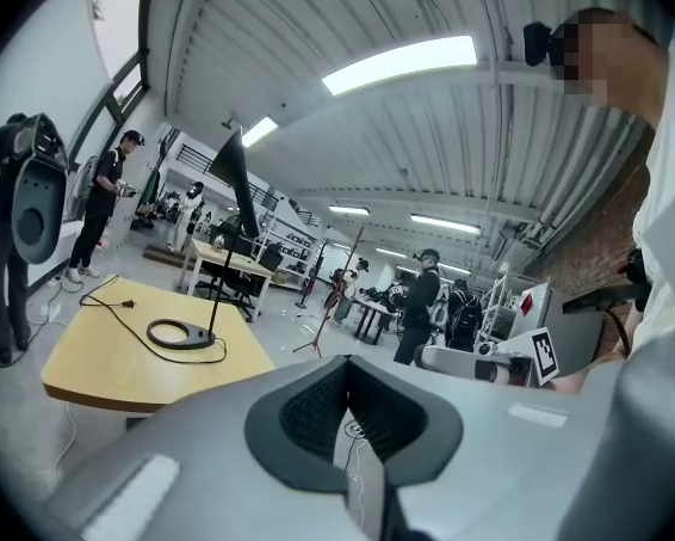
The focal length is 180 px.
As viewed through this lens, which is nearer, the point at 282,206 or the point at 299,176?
the point at 299,176

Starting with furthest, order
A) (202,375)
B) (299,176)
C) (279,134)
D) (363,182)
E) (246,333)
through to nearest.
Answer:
(299,176) → (363,182) → (279,134) → (246,333) → (202,375)

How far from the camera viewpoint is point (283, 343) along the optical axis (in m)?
2.176

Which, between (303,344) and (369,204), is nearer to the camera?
(303,344)

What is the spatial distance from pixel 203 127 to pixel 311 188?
9.490ft

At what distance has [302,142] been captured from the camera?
103.72 inches

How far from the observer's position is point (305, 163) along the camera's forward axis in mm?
3268

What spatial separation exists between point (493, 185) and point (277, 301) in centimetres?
425.7

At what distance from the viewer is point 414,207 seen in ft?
10.261

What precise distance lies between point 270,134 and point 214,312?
9.772 feet

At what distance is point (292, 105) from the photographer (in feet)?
5.995

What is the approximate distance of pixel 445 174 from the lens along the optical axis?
2088 mm

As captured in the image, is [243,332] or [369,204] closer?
[243,332]

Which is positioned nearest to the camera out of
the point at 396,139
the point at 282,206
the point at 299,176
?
the point at 396,139

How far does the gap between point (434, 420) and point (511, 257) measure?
4478 mm

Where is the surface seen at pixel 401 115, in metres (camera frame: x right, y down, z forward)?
(0.665, -1.655, 1.495)

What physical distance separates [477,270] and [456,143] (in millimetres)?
4233

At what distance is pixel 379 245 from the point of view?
5.239 metres

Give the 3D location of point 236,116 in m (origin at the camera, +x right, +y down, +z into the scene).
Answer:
(-1.706, -2.562, 2.241)

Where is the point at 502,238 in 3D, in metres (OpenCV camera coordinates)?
(2.791, -0.544, 2.367)

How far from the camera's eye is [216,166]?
1.223ft

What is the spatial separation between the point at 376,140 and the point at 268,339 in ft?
9.583

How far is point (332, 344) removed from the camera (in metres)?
2.726
